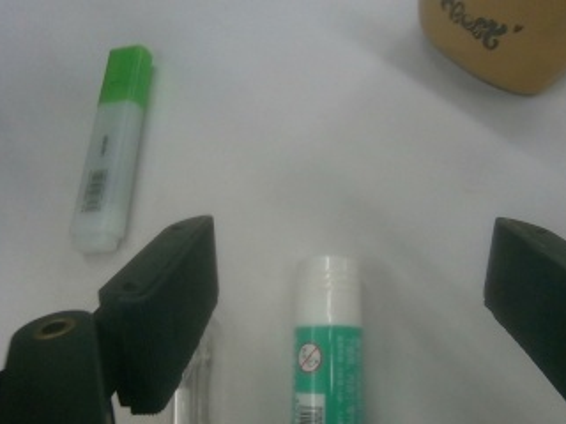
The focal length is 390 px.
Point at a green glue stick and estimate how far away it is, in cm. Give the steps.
Position in the image: (328, 375)
Edge pixels: (296, 340), (361, 340)
Apparent span = 361 − 296 = 65 px
Physical span ≈ 2.3 cm
Distance = focal length × physical span / apparent span = 390 × 2.3 / 65 = 13.8 cm
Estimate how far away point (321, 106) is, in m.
0.20
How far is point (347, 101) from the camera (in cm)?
19.8
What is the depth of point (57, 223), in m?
0.20
